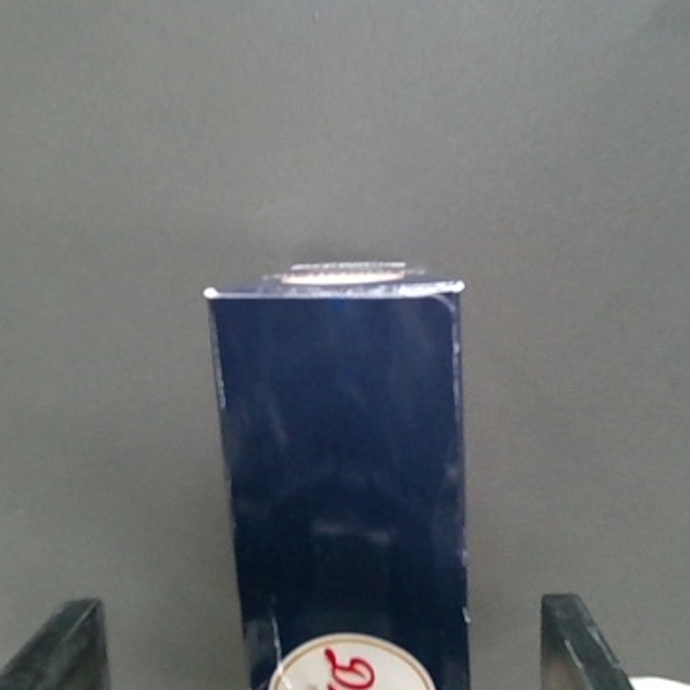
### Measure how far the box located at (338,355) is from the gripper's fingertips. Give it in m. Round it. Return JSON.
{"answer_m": 0.06}

